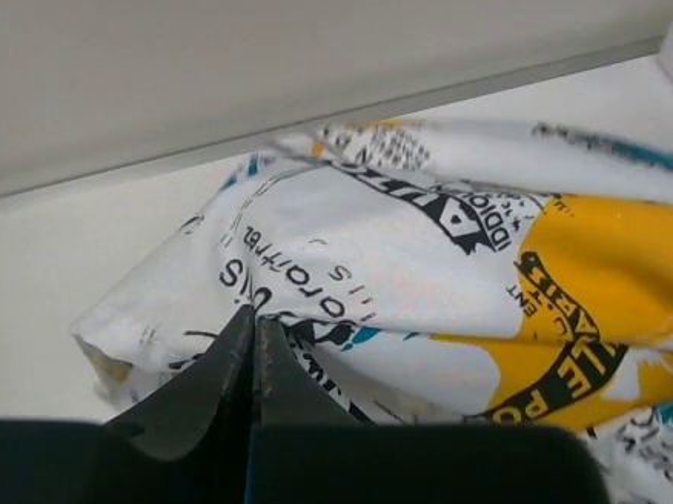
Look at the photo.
[request] how far is it the spot at pixel <367, 117> to the shorts seen at <464, 274>
Round it.
[reply] About 55 cm.
[request] What's the camera depth reading for the shorts seen at <464, 274>? Round it.
[reply] Around 17 cm.
[request] Using depth, how far is the spot at pixel <354, 83> from the spot at pixel <364, 308>? Round it.
[reply] Roughly 53 cm.
[request] Depth-wise, the spot at pixel <367, 117> or the spot at pixel <464, 265>: which comes first?
[reply] The spot at pixel <464, 265> is nearer.
